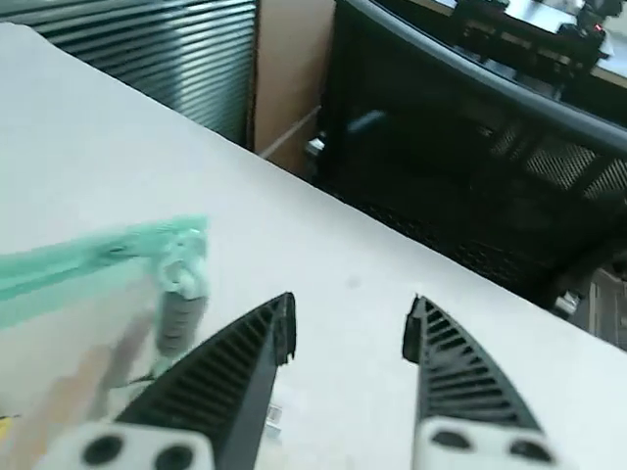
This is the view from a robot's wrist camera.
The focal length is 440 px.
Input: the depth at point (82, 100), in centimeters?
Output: 53.5 cm
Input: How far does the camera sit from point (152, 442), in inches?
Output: 2.8 in
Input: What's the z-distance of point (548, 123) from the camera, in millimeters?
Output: 426 mm
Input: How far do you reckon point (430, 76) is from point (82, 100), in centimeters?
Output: 40.8 cm
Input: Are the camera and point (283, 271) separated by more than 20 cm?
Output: yes
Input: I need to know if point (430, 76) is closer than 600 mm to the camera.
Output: yes
